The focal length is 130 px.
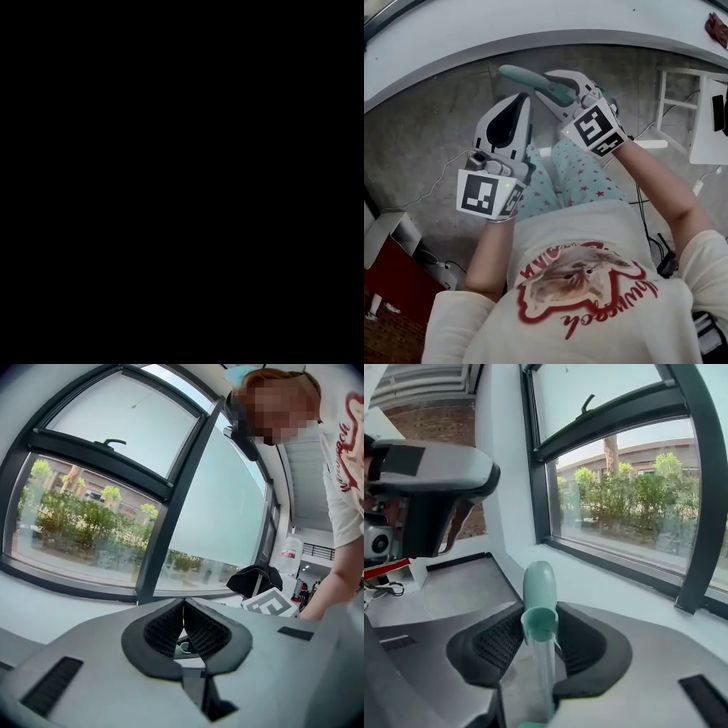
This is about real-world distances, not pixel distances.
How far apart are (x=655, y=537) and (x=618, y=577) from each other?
0.732 feet

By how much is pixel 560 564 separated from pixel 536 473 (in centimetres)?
65.6

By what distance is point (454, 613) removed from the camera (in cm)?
83.9

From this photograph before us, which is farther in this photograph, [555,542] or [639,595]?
[555,542]

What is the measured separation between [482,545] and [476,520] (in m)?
0.373

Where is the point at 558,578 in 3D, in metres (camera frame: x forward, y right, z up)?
(0.562, 0.055, -0.146)

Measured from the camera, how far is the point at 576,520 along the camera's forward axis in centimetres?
79.4

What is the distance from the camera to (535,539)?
3.313 ft

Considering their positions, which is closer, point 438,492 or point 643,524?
point 438,492

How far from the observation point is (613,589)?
1.488ft

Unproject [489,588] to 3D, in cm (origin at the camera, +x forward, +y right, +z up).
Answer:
(113.3, -53.3, -40.5)

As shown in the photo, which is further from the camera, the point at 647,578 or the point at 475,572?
the point at 475,572

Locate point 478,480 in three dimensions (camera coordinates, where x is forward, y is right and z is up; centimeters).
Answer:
(6.2, -3.7, 3.6)

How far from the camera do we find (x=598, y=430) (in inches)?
15.71

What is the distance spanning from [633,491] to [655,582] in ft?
1.204

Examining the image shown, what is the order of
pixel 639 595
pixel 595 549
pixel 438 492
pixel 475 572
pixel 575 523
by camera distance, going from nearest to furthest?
pixel 438 492 → pixel 639 595 → pixel 595 549 → pixel 575 523 → pixel 475 572

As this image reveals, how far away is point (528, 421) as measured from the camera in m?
0.690

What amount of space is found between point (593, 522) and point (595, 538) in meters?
0.093

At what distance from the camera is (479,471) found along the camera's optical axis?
60 millimetres

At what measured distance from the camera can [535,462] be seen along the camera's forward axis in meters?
0.814

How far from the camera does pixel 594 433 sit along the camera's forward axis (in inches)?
16.91

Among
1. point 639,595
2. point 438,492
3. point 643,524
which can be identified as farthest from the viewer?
point 643,524

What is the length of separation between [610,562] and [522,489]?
0.720 m
